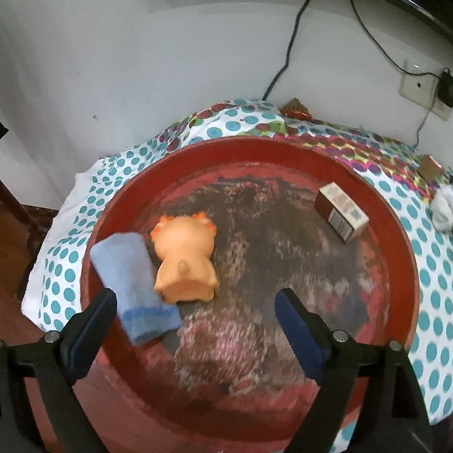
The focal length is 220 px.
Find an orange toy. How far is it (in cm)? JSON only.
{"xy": [183, 240], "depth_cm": 17.8}
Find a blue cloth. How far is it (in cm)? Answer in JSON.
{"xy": [120, 258], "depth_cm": 16.7}
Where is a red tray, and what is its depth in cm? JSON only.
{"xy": [233, 381], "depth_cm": 14.3}
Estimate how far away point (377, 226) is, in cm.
19.4
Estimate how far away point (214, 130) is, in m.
0.320
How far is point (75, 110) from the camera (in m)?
0.504
